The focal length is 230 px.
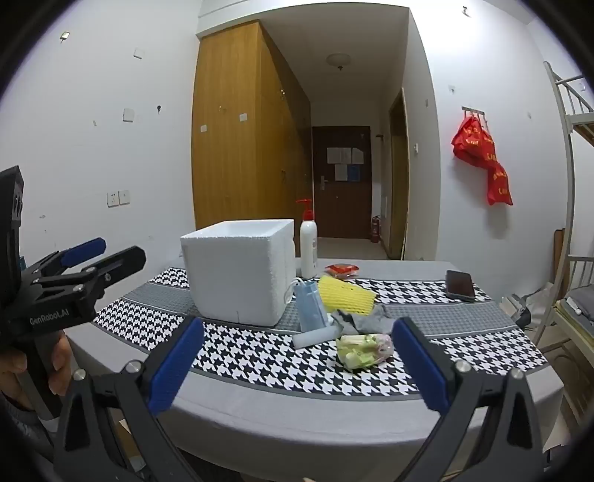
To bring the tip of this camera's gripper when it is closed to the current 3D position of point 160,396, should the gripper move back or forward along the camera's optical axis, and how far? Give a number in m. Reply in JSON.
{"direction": "back", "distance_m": 0.069}

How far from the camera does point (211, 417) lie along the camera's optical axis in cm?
19.6

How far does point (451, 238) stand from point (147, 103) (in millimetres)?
2213

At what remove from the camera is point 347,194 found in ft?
12.527

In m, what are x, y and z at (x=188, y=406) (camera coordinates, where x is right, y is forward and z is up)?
(-0.131, 0.204, -0.186)

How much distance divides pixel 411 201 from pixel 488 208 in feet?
2.675

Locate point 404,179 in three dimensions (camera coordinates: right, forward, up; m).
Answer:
(1.339, 2.527, 0.914)

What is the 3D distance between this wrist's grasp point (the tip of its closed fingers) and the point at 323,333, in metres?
0.231

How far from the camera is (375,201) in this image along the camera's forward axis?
12.251 ft

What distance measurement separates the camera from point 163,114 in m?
1.182

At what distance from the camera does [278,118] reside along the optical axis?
1898 mm

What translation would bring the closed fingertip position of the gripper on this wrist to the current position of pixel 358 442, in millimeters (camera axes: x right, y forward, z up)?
(60, 34, -155)

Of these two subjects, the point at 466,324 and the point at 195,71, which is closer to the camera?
the point at 466,324

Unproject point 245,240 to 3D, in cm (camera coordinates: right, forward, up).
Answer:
(-7.7, 33.3, 1.8)

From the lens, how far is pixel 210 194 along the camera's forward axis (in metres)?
1.660

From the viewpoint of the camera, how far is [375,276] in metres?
0.572

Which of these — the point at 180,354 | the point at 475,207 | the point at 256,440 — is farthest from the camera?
the point at 475,207

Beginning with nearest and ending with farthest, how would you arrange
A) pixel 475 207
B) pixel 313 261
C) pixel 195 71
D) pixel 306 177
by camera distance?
pixel 313 261 → pixel 475 207 → pixel 195 71 → pixel 306 177

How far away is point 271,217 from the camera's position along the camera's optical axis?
6.278 feet

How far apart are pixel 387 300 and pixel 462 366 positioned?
0.415 m

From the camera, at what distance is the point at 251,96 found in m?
1.366

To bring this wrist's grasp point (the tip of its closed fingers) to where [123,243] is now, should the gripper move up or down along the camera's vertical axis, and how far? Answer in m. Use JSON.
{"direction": "up", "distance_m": 0.092}

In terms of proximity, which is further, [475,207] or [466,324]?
[475,207]

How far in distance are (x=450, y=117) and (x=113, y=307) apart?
6.121 feet

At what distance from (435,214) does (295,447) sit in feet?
5.075

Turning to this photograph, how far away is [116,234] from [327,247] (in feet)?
9.695

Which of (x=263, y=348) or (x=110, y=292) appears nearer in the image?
(x=263, y=348)
